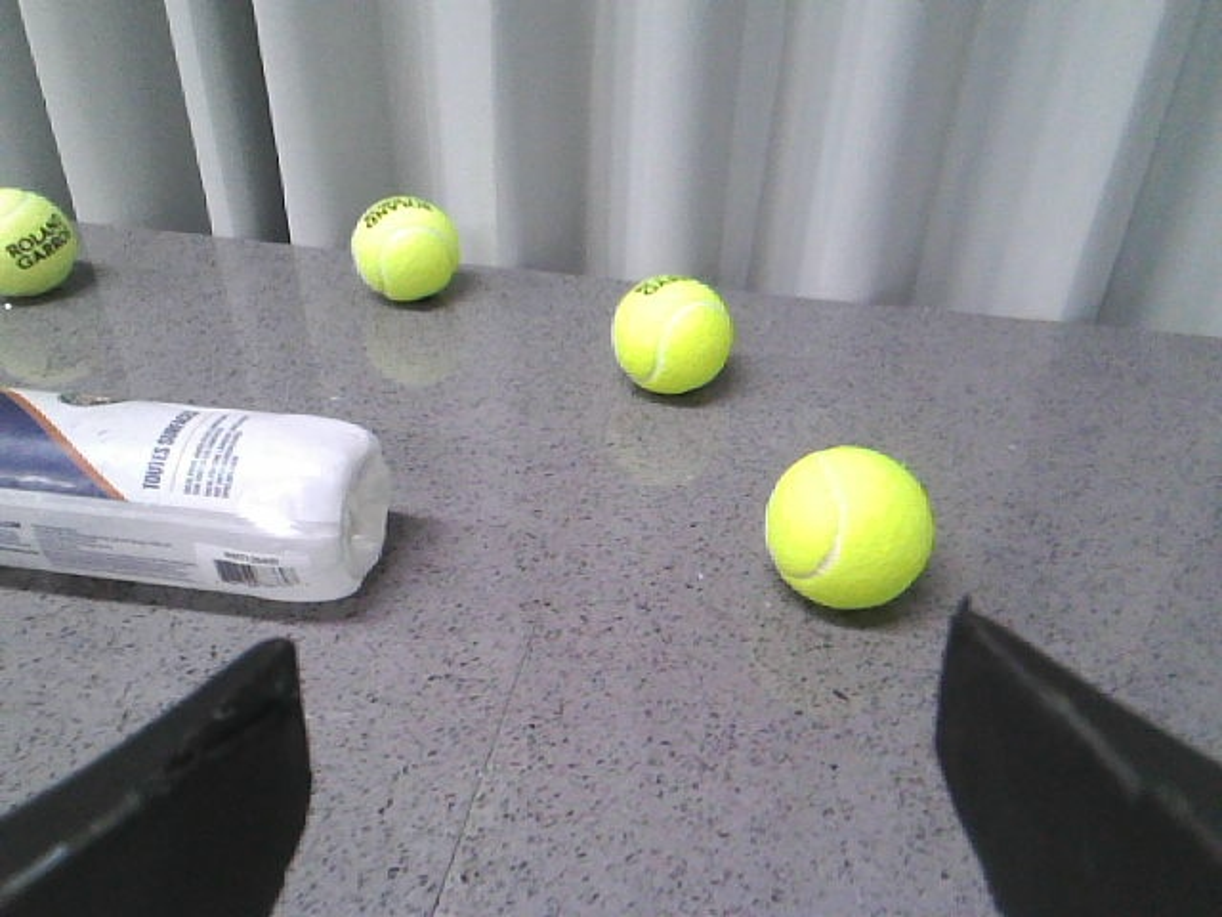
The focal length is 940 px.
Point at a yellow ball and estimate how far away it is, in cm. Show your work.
Location: (850, 516)
Edge pixels: (766, 527), (934, 527)
Apparent size = 934 − 766 = 168 px
Actual size ≈ 6.7 cm
Distance from the camera = focal length × actual size ÷ apparent size = 940 × 6.7 ÷ 168 = 37.5 cm
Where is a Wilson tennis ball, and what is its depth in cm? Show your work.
Location: (405, 239)
Edge pixels: (352, 248), (459, 248)
Apparent size = 459 − 352 = 107 px
Actual size ≈ 6.8 cm
Distance from the camera = focal length × actual size ÷ apparent size = 940 × 6.8 ÷ 107 = 59.7 cm
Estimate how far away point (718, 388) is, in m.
0.552
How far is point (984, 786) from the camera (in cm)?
10.3
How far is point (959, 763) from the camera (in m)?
0.110
